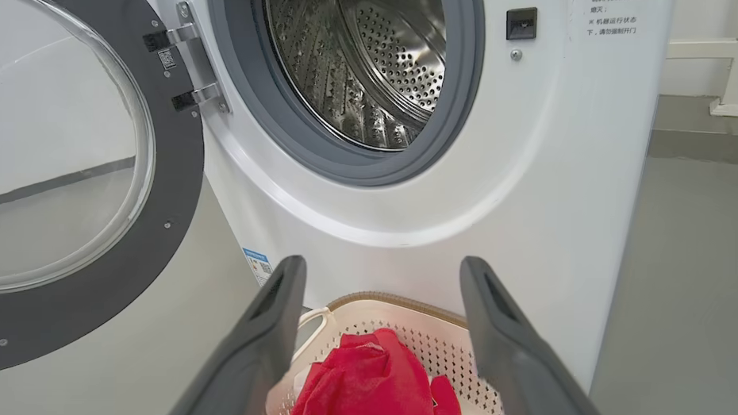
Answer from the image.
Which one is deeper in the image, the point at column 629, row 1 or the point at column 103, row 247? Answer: The point at column 103, row 247.
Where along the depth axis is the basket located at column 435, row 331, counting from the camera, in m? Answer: ~0.52 metres.
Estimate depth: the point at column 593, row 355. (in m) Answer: ~0.42 metres.
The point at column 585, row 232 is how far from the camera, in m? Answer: ~0.35 metres.
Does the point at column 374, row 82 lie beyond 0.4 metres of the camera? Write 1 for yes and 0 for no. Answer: 1
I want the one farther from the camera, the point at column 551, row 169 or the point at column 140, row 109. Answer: The point at column 140, row 109.
